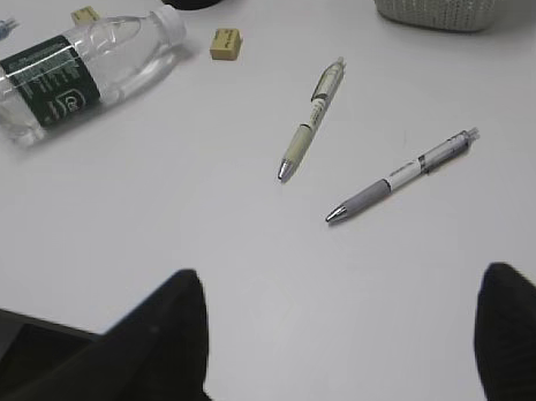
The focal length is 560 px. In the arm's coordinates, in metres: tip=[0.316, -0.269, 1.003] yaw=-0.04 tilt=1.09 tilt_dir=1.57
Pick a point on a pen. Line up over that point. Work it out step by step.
Pen: at (447, 150)
Going straight down, the gripper lands: below the image
Offset right in the image ≈ 0.072 m
Offset up in the image ≈ 0.233 m
Image right, in the arm's axes = (cos(yaw), sin(yaw)) = (cos(-0.04), sin(-0.04)) = (0.999, -0.040)
Image up, in the arm's axes = (-sin(yaw), cos(yaw)) = (0.040, 0.999)
Move = offset right × image right + offset up × image up = 0.072 × (0.999, -0.040) + 0.233 × (0.040, 0.999) = (0.081, 0.230) m
Target = tip + move = (0.316, -0.269) + (0.081, 0.230) = (0.397, -0.039) m
Length of the move = √(0.081² + 0.230²) = 0.244 m
Already lined up (within 0.02 m)? 0.244 ≥ 0.02, so no
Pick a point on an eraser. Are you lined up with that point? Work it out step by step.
Eraser: at (227, 39)
Going straight down, the gripper lands: below the image
Offset right in the image ≈ -0.111 m
Offset up in the image ≈ 0.374 m
Image right, in the arm's axes = (cos(yaw), sin(yaw)) = (cos(-0.04), sin(-0.04)) = (0.999, -0.040)
Image up, in the arm's axes = (-sin(yaw), cos(yaw)) = (0.040, 0.999)
Move = offset right × image right + offset up × image up = -0.111 × (0.999, -0.040) + 0.374 × (0.040, 0.999) = (-0.096, 0.378) m
Target = tip + move = (0.316, -0.269) + (-0.096, 0.378) = (0.220, 0.109) m
Length of the move = √((-0.096)² + 0.378²) = 0.390 m
Lined up (within 0.02 m)? 0.390 ≥ 0.02, so no
